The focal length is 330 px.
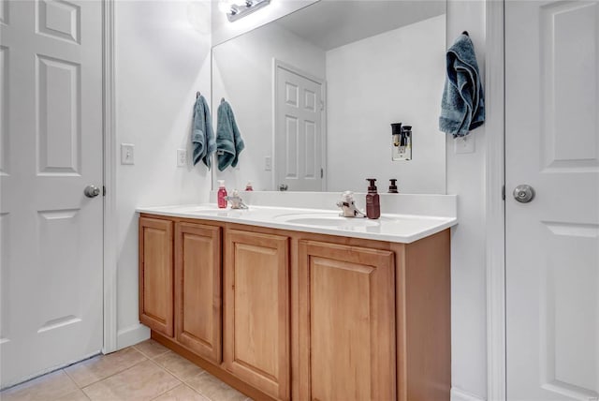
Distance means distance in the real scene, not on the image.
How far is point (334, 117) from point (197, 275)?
3.54 feet

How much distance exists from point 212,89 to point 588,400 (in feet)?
8.25

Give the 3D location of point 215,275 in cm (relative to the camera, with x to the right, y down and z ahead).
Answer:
(-39, 35, 154)

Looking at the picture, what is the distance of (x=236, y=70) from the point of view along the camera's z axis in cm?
229

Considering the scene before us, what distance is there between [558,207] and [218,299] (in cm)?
140

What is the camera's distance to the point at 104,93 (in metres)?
1.86

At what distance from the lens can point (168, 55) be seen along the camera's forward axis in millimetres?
2146

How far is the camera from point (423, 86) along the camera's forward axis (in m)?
1.49

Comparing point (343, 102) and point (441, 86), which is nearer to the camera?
point (441, 86)

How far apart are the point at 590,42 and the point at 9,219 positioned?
2472 millimetres

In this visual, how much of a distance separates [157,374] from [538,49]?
7.17 ft

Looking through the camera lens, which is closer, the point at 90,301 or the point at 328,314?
the point at 328,314

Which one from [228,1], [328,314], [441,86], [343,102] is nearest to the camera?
[328,314]

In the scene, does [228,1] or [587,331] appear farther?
[228,1]

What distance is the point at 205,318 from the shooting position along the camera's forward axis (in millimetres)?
1597

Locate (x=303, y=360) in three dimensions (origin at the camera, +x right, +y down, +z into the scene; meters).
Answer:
(0.02, 0.58, 1.20)

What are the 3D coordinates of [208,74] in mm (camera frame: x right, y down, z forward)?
(-647, -893, 2369)

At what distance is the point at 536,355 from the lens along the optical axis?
125cm

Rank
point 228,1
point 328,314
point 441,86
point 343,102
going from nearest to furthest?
point 328,314 → point 441,86 → point 343,102 → point 228,1

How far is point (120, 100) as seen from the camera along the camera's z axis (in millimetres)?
1916

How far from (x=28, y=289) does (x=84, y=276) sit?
0.80 feet

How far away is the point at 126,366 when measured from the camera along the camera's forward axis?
1.76 meters

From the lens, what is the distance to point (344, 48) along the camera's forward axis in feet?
5.72
